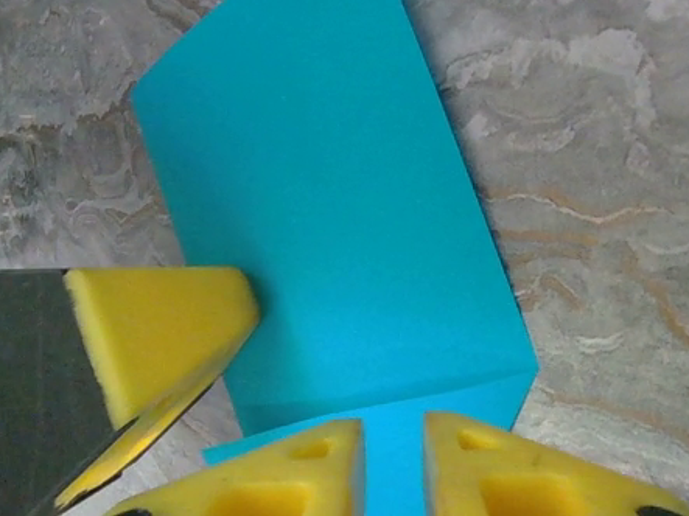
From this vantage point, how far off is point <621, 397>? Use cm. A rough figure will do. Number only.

10

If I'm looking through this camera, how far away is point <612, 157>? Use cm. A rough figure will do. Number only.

10

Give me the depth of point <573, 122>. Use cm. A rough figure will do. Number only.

10

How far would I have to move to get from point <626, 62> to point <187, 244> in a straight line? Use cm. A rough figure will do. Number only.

13

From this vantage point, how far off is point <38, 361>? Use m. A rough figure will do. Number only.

0.13

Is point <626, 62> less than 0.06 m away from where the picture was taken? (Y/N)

N

